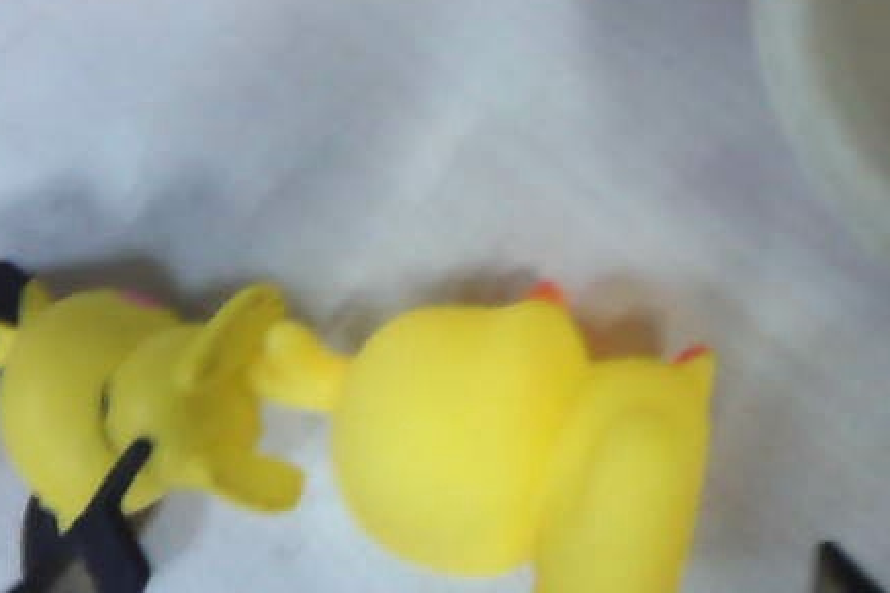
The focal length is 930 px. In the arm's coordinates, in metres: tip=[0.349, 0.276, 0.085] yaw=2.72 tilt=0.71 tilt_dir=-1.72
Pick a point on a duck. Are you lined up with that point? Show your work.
Duck: at (510, 479)
Where the gripper would land if it went straight down: (508, 519)
Gap right in the picture ≈ 0.001 m
Gap up in the picture ≈ 0.005 m
Picture right, in the arm's axes = (cos(yaw), sin(yaw)) = (cos(2.72), sin(2.72)) = (-0.912, 0.409)
Picture up, in the arm's axes = (-sin(yaw), cos(yaw)) = (-0.409, -0.912)
Move = gap right × picture right + gap up × picture up = 0.001 × (-0.912, 0.409) + 0.005 × (-0.409, -0.912) = (-0.003, -0.004) m
New position = tip + move = (0.349, 0.276) + (-0.003, -0.004) = (0.346, 0.272) m
Distance to move = √((-0.003)² + (-0.004)²) = 0.005 m
Lined up (within 0.02 m)? 0.005 < 0.02, so yes
